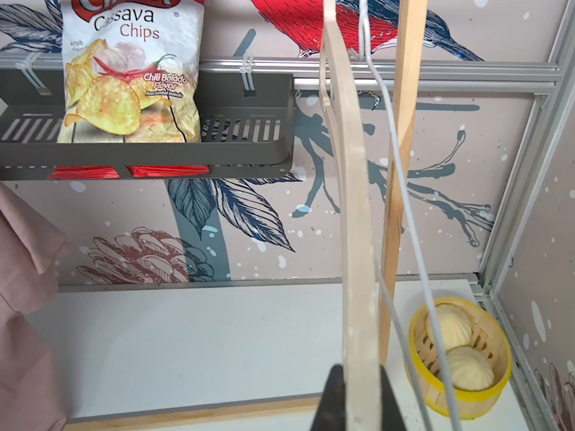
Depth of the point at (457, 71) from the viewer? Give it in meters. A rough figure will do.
approx. 0.43 meters

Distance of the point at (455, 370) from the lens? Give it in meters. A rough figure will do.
approx. 0.47 meters

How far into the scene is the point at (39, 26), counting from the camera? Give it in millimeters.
approx. 519 millimeters

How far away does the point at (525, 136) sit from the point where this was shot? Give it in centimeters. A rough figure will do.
approx. 48 centimeters

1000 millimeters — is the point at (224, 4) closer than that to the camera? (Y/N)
Y

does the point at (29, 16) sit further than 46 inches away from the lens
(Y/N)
N

